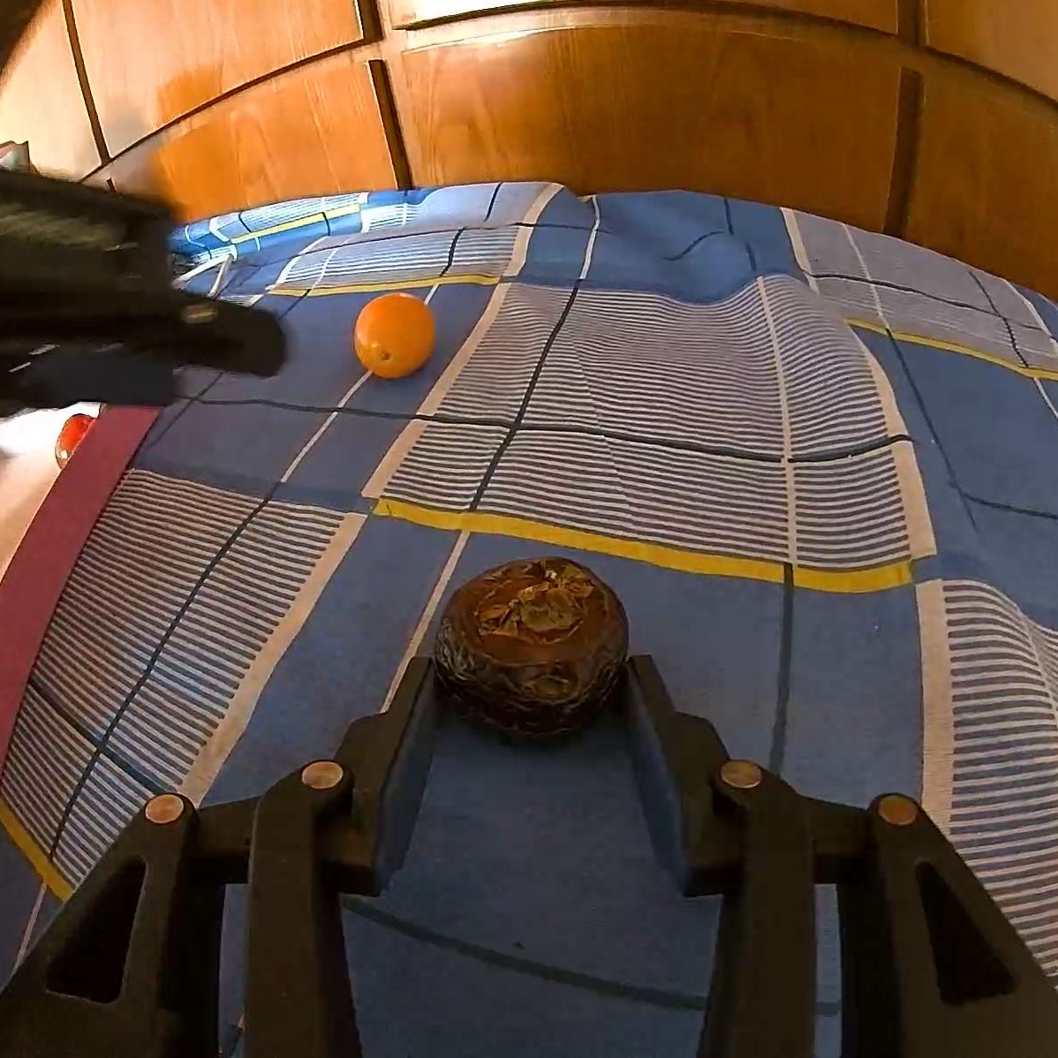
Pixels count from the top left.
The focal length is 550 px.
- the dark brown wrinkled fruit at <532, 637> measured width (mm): 41
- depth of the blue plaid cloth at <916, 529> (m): 0.126
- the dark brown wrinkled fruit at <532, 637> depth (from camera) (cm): 11.1
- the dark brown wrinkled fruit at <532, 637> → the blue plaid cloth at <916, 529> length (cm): 11.2
